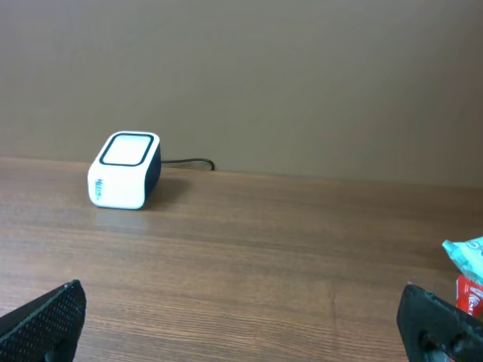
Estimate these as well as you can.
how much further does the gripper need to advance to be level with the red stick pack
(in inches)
7.0
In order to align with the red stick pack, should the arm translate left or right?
right
